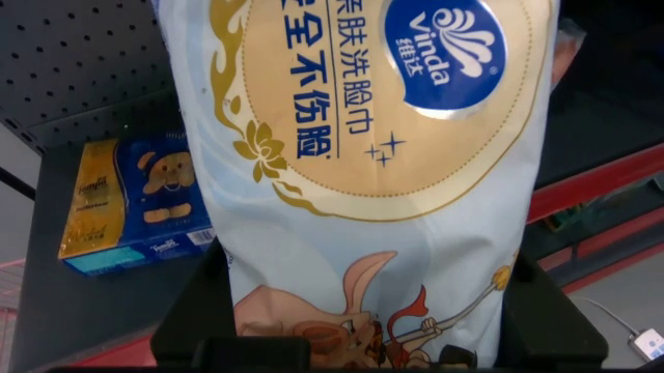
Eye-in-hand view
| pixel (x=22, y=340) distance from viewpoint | 0.32 m. |
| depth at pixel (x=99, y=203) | 0.35 m. |
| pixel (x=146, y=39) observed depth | 0.42 m. |
